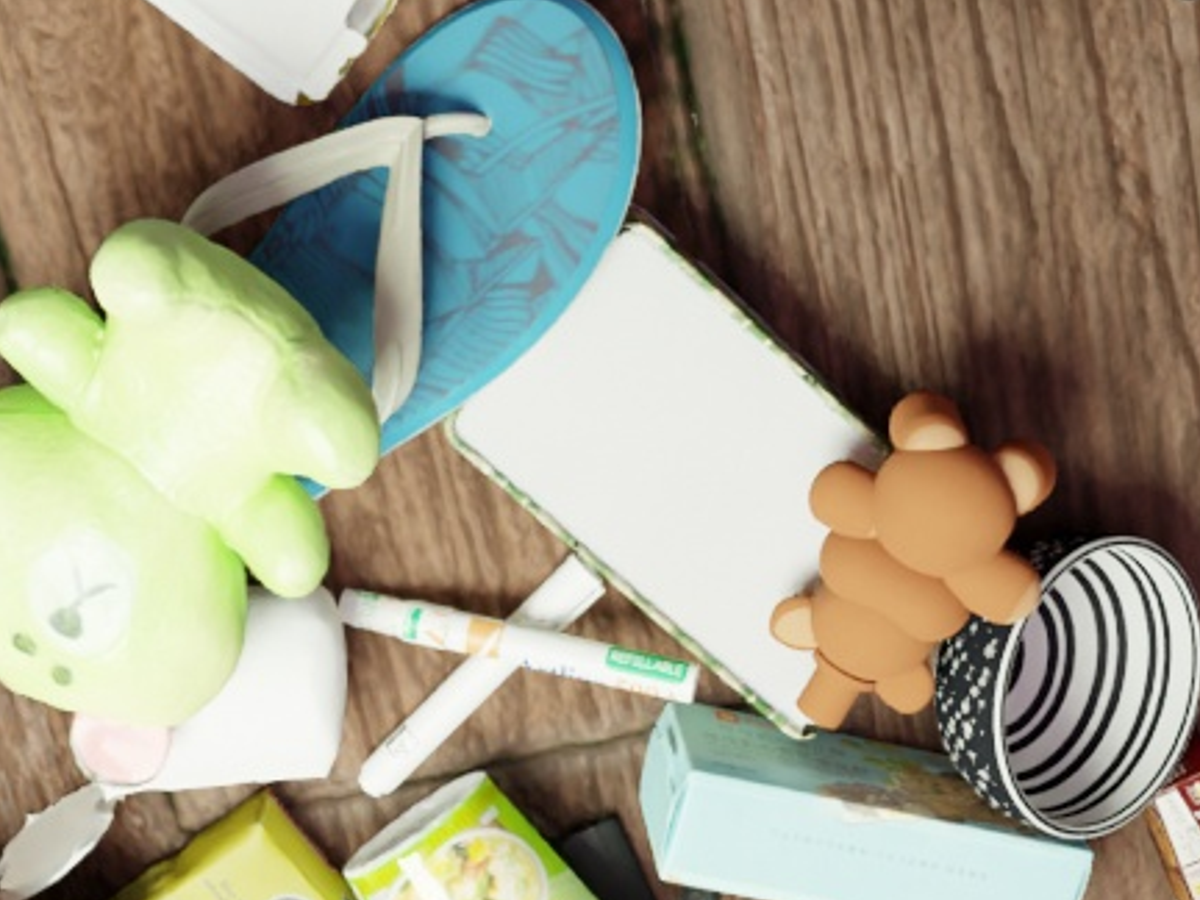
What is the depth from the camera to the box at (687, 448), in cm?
99.4
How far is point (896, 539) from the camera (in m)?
0.929
